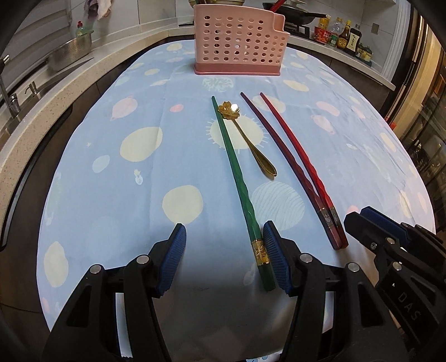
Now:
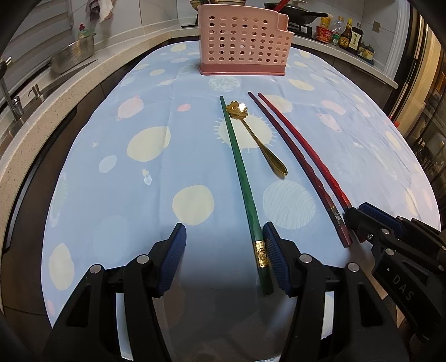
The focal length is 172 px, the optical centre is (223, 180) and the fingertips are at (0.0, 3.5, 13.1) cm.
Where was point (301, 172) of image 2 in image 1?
[291, 173]
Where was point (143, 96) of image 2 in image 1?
[137, 96]
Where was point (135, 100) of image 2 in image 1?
[129, 100]
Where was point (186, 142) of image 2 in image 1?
[177, 143]
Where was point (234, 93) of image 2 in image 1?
[227, 94]
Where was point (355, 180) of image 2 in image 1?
[347, 182]
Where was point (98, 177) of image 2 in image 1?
[91, 177]
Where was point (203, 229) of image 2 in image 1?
[192, 229]
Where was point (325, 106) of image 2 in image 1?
[320, 108]
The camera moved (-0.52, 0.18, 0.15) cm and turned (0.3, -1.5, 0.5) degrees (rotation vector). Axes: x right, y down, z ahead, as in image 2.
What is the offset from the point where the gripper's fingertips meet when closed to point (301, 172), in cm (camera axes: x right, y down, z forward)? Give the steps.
Match in image 1: (291, 173)
Lens distortion: small
Corrected for the turn = (291, 173) rotated by (-0.3, 1.5, -0.5) degrees = (296, 173)
Parallax in x = 296 - 301 = -5 px, too small to triangulate
Estimated depth: about 15.7 cm
Right of the camera: about 7.7 cm
Down from the camera: about -0.8 cm
From the fingertips = (right, down, depth) - fingertips = (7.7, -0.8, 15.7) - (0.0, 3.5, 13.1) = (7.7, -4.3, 2.6) cm
Would closing now pinch that exact spot? no
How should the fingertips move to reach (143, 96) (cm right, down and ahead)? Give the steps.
Match in image 1: (137, 96)
Lens distortion: too large to triangulate
Estimated depth: about 23.3 cm
Right of the camera: about -13.0 cm
Down from the camera: about -13.6 cm
From the fingertips = (right, down, depth) - fingertips = (-13.0, -13.6, 23.3) - (0.0, 3.5, 13.1) = (-13.0, -17.1, 10.2) cm
Would closing now pinch that exact spot? no
